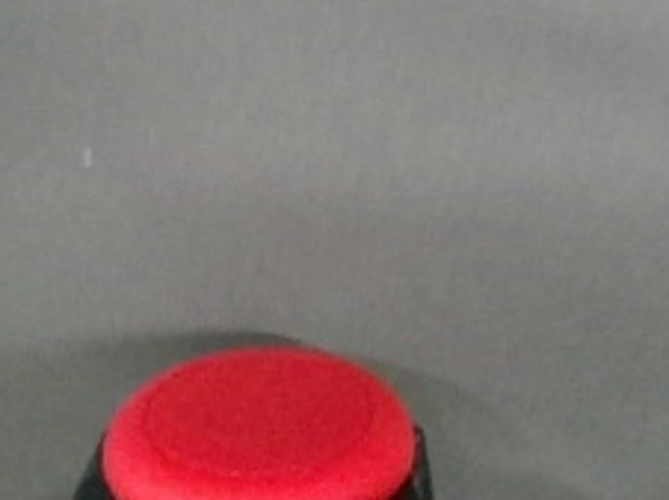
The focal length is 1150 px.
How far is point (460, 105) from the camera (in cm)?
16.1
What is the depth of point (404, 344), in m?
0.169
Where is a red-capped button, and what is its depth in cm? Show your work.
Location: (247, 451)
Endpoints: (105, 452), (412, 452)
Size in the image = 412 - 105 = 307 px
Real size ≈ 3.7 cm
Distance = focal length * real size / size in the image = 1150 * 3.7 / 307 = 13.9 cm
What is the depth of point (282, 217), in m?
0.166
